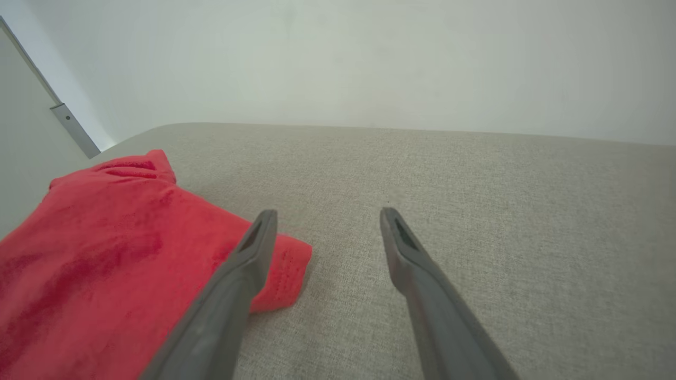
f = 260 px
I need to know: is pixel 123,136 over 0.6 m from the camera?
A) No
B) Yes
B
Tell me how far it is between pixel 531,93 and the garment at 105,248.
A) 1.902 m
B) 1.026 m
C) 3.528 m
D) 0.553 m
D
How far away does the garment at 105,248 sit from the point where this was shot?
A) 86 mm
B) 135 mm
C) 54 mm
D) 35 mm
B
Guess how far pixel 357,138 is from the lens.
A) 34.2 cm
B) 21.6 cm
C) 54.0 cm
A
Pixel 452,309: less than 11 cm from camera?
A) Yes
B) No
A
